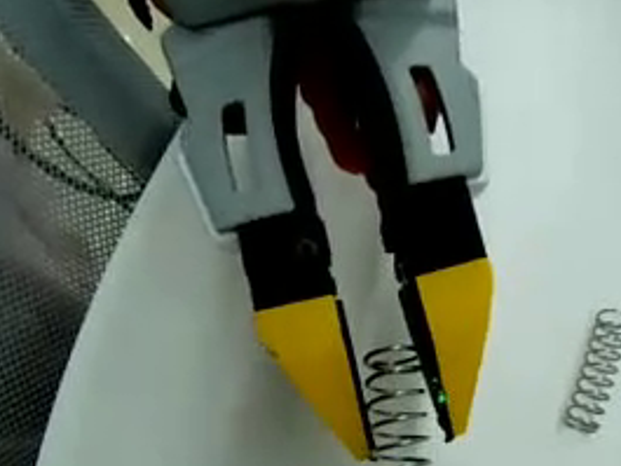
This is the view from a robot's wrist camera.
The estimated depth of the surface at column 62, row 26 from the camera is twenty centimetres.
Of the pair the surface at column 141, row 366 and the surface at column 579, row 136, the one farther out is the surface at column 579, row 136.
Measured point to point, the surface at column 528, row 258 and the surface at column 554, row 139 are eight centimetres apart.
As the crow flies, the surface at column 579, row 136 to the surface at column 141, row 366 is twenty-four centimetres.
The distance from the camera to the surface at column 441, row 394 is twelve centimetres.
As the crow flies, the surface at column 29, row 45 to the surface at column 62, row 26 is two centimetres.
